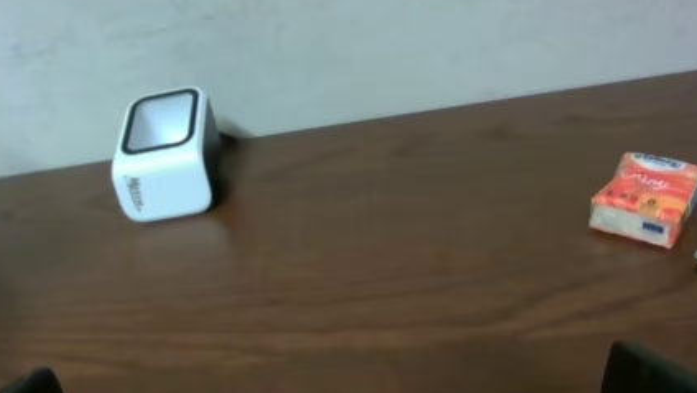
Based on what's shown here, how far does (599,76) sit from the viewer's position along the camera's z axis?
58.2 cm

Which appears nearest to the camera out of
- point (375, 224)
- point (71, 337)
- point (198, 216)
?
point (71, 337)

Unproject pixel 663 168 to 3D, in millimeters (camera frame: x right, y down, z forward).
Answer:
(221, -20, 386)

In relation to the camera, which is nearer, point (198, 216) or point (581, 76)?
point (198, 216)

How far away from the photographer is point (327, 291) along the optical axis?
374mm

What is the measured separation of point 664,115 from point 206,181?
1.393ft

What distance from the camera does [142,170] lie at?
45.9 cm

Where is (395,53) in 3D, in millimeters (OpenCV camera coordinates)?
(48, -150, 568)

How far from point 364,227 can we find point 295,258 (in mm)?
62

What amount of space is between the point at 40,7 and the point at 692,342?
641mm

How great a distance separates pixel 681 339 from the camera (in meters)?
0.30

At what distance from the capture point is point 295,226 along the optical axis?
450mm

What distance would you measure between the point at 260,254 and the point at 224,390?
0.13 m

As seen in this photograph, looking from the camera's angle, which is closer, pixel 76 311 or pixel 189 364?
pixel 189 364

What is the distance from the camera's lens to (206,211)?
495 millimetres

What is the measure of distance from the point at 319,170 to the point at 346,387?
0.26 meters

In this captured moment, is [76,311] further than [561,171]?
No

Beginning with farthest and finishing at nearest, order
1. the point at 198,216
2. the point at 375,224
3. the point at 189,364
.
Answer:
the point at 198,216 → the point at 375,224 → the point at 189,364

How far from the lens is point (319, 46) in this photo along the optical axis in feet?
1.85

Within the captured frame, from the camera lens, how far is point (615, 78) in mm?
584

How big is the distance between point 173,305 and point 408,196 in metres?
0.21

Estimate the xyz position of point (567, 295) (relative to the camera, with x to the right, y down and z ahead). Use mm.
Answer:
(136, 61, 337)

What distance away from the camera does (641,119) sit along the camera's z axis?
50.9 cm
